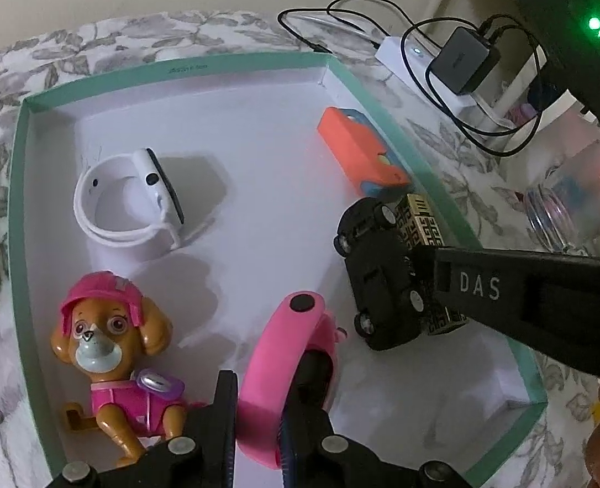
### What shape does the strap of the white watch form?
It forms a rounded loop.

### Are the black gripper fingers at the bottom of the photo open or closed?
They are open, with a gap between them.

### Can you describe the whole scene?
A white tray with a green rim sits on a floral-patterned cloth and holds a toy dog in pink, a white watch, a pink band, a black toy vehicle lying wheels-out, an orange block-like item and a patterned black-and-gold item. Black gripper parts reach in from the bottom and right. Cables and a black plug-in adapter on a white power strip are at the top right.

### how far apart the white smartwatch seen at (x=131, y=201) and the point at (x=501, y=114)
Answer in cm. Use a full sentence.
The real-world distance between the white smartwatch seen at (x=131, y=201) and the point at (x=501, y=114) is approximately 41.4 cm.

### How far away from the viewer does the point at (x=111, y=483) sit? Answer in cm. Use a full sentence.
From the viewpoint of this photo, the point at (x=111, y=483) is 5.2 cm away.

